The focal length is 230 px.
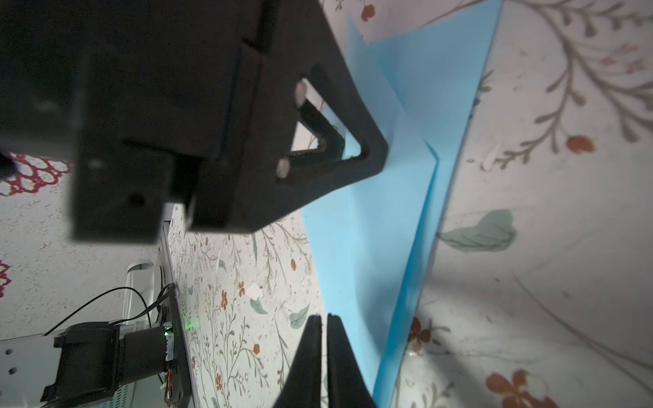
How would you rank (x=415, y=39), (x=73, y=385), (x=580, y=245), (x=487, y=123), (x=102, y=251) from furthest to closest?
1. (x=102, y=251)
2. (x=73, y=385)
3. (x=415, y=39)
4. (x=487, y=123)
5. (x=580, y=245)

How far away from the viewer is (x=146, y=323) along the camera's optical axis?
1.321 ft

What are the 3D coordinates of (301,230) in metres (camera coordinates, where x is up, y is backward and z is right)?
(-0.022, -0.165, -0.017)

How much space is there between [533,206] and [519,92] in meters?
0.04

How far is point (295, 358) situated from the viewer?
7.0cm

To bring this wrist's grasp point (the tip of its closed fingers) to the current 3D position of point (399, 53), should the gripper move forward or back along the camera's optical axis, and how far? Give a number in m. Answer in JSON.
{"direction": "forward", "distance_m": 0.026}

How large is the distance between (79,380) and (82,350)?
0.03 metres

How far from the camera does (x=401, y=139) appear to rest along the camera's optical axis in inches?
4.50

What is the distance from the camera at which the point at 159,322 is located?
1.302 feet

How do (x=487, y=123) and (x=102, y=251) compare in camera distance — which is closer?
(x=487, y=123)

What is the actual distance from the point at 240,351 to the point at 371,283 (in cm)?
16.8

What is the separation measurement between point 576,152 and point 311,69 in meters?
0.08

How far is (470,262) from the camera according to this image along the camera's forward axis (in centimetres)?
8.7

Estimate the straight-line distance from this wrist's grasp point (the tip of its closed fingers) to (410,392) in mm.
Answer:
47

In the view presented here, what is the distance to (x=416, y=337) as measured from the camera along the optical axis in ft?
0.32

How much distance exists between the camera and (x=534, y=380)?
0.234 ft

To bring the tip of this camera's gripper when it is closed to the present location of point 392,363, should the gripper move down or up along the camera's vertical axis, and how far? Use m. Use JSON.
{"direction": "down", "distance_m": 0.020}

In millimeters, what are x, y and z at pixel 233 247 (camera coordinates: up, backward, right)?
(-51, -250, -100)

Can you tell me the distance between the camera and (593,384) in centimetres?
6.3

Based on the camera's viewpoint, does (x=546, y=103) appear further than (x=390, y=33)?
No

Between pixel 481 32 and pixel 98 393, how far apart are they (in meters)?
0.46

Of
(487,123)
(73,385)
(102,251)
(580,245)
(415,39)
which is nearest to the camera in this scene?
(580,245)

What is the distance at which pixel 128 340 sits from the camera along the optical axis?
313 millimetres

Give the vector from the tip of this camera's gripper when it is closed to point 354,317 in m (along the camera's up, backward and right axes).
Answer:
(-0.010, -0.029, 0.017)

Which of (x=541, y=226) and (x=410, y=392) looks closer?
(x=541, y=226)

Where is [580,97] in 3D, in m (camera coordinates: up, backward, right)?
(0.029, -0.071, 0.079)

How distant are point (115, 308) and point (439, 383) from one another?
2.462 ft
